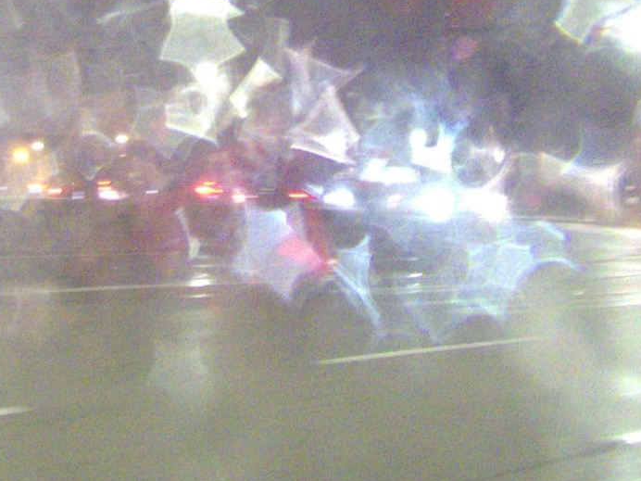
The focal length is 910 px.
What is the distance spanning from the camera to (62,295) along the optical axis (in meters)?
9.49

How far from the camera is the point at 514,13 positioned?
27658 millimetres

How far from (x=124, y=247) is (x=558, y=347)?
28.0ft

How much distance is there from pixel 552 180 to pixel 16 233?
50.6 metres

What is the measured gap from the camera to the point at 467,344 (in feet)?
28.5

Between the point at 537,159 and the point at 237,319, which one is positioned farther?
the point at 537,159

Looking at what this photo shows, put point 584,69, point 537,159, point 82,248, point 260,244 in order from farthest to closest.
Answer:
1. point 537,159
2. point 584,69
3. point 260,244
4. point 82,248

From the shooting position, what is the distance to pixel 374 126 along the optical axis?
2854 cm

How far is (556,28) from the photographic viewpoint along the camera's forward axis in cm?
2745

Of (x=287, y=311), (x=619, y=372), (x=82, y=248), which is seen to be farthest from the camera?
(x=82, y=248)

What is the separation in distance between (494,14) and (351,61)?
13.6 ft

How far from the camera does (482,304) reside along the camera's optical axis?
11.1 metres

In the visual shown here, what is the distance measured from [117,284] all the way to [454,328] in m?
3.80

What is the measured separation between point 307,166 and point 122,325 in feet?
68.2

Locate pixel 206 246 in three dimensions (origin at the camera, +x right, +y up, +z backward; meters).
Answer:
(-2.12, -0.12, -16.91)

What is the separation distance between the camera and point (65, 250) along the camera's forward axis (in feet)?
46.9

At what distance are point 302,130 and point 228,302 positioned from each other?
18998 millimetres

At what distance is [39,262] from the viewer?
12328 millimetres

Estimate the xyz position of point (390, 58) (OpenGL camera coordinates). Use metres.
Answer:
(2.00, 5.25, -28.34)

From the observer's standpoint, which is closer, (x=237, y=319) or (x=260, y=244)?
(x=237, y=319)

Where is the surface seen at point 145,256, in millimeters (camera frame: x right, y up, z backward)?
(-2722, -261, -14209)

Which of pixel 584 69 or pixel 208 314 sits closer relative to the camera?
pixel 208 314

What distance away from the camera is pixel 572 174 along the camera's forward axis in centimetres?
7210
